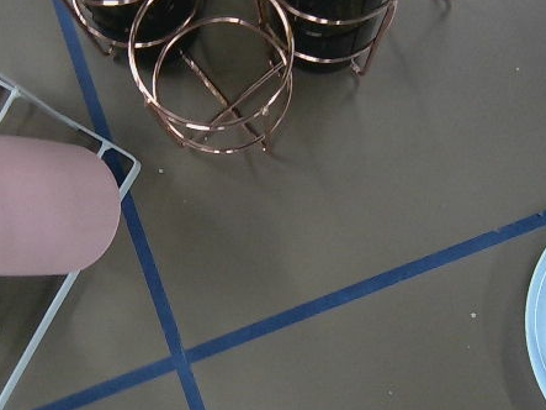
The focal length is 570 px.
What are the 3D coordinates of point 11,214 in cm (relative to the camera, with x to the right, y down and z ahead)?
(-11.8, 0.4, 25.6)

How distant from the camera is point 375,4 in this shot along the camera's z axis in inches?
12.56

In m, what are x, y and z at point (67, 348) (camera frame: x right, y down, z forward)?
(-0.141, 0.099, 0.392)

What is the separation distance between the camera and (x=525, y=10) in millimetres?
417

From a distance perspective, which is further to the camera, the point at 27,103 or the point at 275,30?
the point at 27,103

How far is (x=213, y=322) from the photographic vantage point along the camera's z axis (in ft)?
1.29

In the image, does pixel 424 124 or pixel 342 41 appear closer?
pixel 342 41

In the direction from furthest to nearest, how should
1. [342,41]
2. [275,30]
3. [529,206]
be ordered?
[529,206], [275,30], [342,41]

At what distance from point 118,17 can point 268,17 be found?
0.10 metres

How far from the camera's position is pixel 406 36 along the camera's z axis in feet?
1.36

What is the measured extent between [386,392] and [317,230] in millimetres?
116

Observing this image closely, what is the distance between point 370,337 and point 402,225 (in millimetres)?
79

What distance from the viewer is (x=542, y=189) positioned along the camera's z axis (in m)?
0.40

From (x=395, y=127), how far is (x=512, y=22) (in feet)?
0.38

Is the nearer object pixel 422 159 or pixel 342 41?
pixel 342 41

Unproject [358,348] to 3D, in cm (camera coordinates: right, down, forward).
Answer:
(5.7, 9.7, 39.2)

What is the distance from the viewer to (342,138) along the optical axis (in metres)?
0.41

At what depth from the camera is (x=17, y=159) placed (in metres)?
0.27

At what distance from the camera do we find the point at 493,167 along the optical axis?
405 millimetres

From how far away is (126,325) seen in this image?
1.292 feet

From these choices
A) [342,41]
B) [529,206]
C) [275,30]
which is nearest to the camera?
[342,41]

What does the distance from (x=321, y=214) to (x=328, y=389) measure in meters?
0.12

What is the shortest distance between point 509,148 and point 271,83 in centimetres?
17.3
